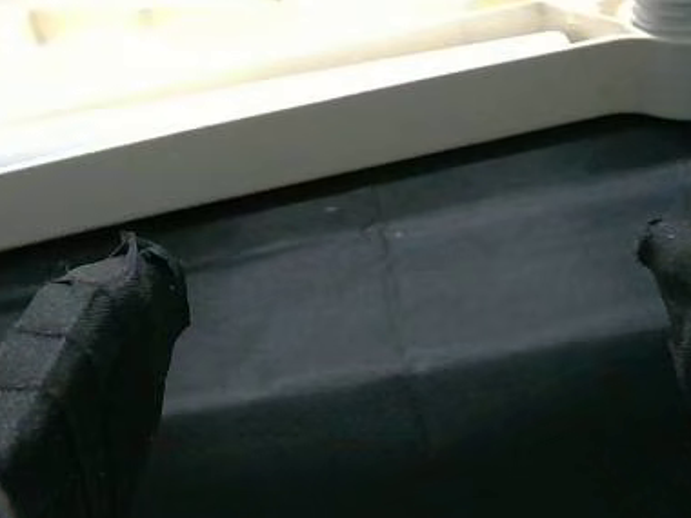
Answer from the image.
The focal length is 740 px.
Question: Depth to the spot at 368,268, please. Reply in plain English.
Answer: The spot at 368,268 appears at a camera distance of 23.3 cm.

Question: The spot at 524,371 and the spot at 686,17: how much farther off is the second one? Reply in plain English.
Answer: Seen from the camera, the spot at 686,17 lies further off than the spot at 524,371 by about 3.7 cm.

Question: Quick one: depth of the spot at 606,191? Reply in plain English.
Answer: Measured from the camera, the spot at 606,191 is 24.0 cm away.

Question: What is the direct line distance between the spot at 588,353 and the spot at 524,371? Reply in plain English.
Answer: Between the spot at 588,353 and the spot at 524,371, the distance is 1.7 cm.

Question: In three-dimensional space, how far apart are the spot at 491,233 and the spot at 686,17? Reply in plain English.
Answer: The distance of the spot at 491,233 from the spot at 686,17 is about 9.6 cm.

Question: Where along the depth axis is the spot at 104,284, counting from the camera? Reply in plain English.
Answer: The distance from the camera to the spot at 104,284 is 8.4 cm.

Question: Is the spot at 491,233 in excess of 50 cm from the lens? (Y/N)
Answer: N

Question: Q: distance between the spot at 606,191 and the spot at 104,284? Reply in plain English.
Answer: The spot at 606,191 and the spot at 104,284 sit about 19.5 cm from each other.

